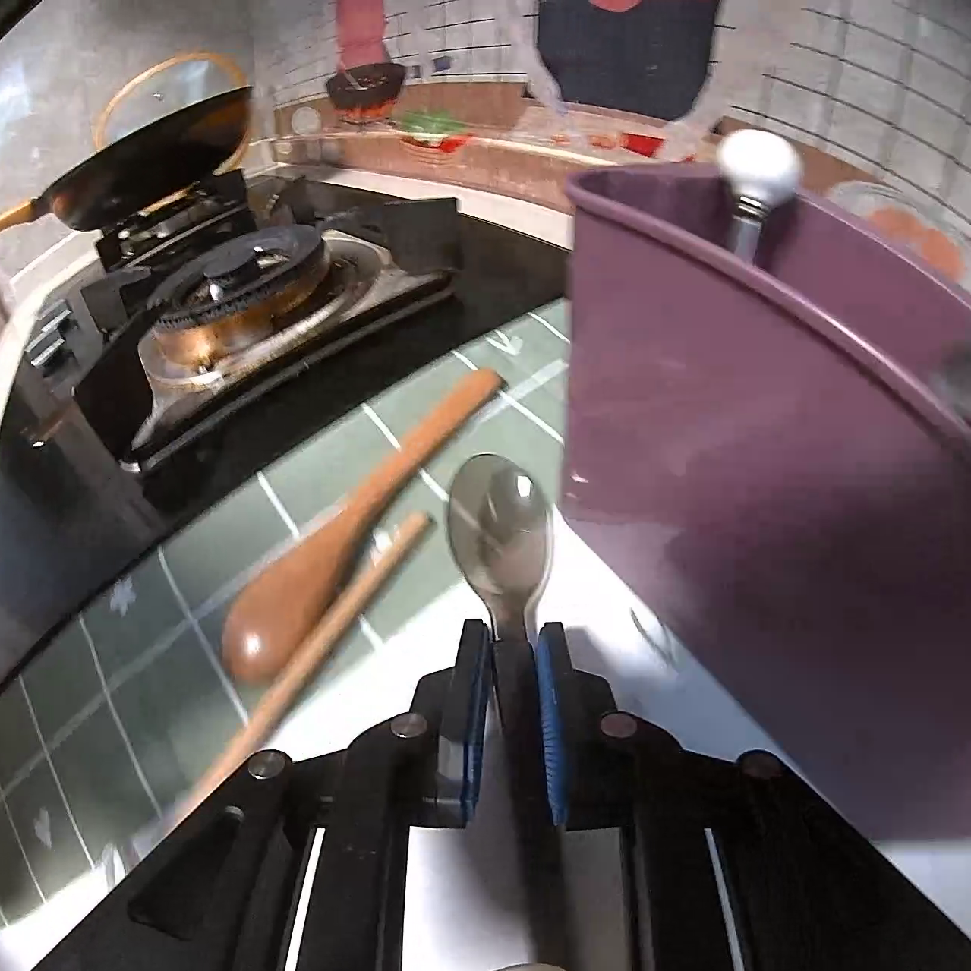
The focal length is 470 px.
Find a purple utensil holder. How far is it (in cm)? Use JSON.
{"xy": [859, 560], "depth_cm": 6.3}
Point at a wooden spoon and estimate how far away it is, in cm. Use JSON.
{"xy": [281, 604], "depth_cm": 12.9}
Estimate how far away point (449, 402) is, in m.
0.177
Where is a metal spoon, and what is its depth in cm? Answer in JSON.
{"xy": [500, 539], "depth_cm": 14.9}
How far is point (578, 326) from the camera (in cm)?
9.6
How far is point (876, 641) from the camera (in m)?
0.066
